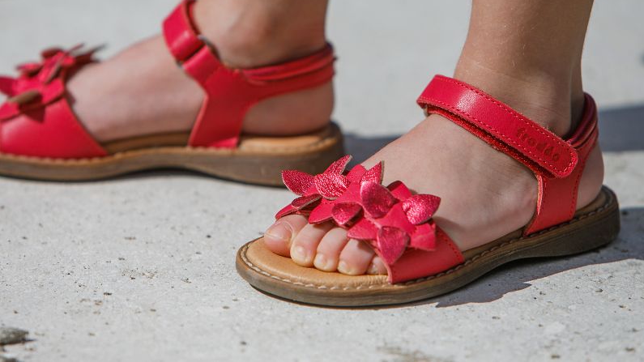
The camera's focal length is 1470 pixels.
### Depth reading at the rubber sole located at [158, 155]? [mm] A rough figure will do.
690

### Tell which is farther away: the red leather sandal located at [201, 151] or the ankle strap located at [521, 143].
red leather sandal

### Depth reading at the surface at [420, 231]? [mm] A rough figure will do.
566

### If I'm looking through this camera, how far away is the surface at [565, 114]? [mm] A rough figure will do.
597

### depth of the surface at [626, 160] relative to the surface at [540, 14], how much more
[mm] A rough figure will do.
134

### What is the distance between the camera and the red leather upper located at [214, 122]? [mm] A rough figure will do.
682

